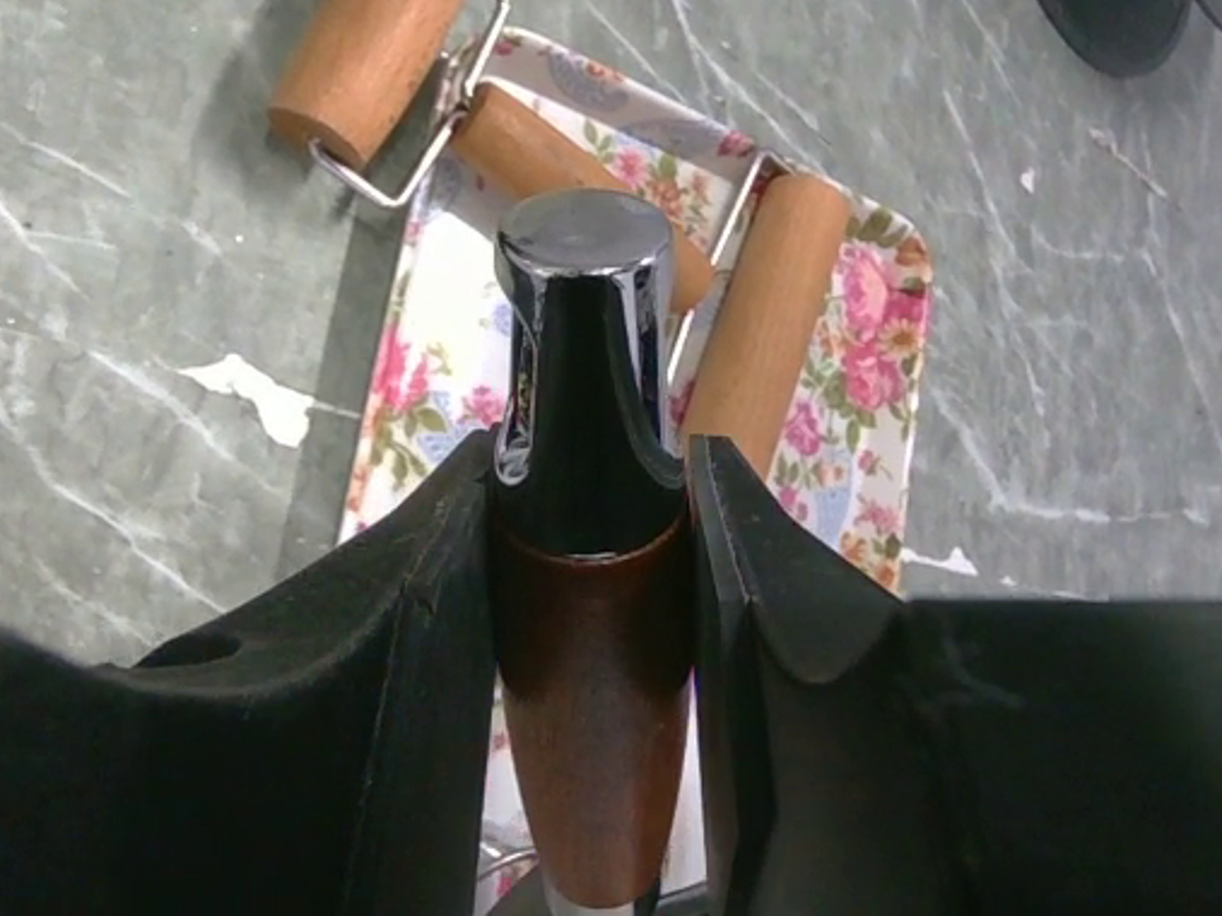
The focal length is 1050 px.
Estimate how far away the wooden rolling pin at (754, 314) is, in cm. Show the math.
Real size: about 3.1 cm
Opposite edges: (722, 304), (813, 334)
Apparent size = sqrt((813 - 722)^2 + (334 - 304)^2) = 96 px
Depth = focal length * real size / apparent size = 1050 * 3.1 / 96 = 33.9 cm
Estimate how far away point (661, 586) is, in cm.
11.5
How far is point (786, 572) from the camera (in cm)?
9.4
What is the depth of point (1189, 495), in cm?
56.4
